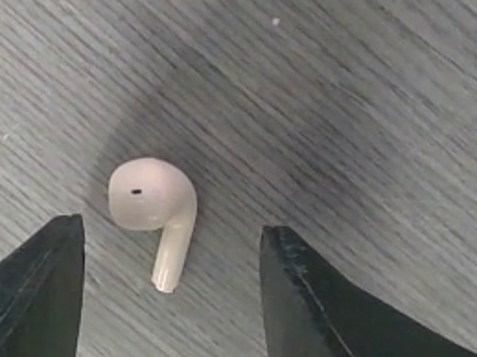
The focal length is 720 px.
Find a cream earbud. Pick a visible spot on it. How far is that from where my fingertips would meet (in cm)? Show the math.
Where the fingertips would meet: pixel (167, 242), depth ≈ 14.9 cm
Cream earbud: pixel (151, 194), depth ≈ 14.8 cm
Ahead = object depth − fingertip depth = 14.8 − 14.9 = -0.1 cm
Right of the fingertips ≈ -0.3 cm
Down from the fingertips ≈ -1.0 cm
Distance = √(ahead² + right² + down²) = √((-0.1)² + (-0.3)² + (-1.0)²) = 1.0 cm
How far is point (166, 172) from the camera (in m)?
0.149
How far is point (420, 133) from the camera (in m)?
0.145
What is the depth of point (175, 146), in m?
0.154
